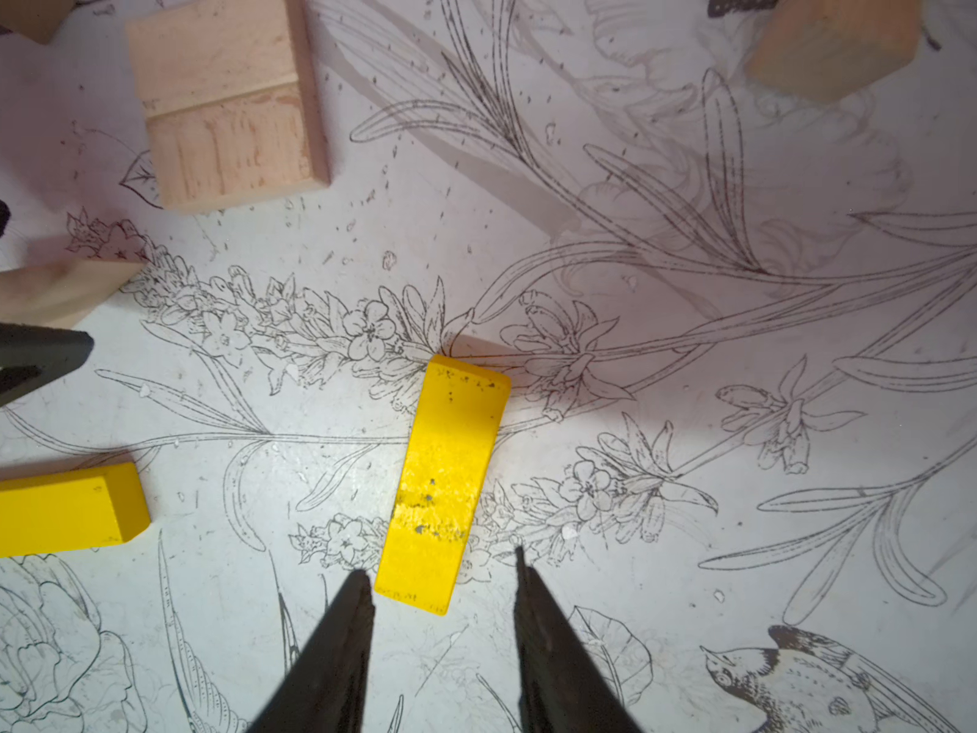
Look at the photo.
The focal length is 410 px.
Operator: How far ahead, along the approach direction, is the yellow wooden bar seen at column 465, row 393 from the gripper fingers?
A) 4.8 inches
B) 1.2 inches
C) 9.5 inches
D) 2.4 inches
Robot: D
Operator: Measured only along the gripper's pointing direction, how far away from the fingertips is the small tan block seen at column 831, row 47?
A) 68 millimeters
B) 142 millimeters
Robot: A
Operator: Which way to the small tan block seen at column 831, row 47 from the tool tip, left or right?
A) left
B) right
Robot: B
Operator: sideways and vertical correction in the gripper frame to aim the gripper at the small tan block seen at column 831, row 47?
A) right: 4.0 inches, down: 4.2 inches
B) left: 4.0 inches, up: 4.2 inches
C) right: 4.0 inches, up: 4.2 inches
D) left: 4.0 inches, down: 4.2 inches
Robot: C
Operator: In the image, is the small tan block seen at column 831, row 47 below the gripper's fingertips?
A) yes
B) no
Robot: B
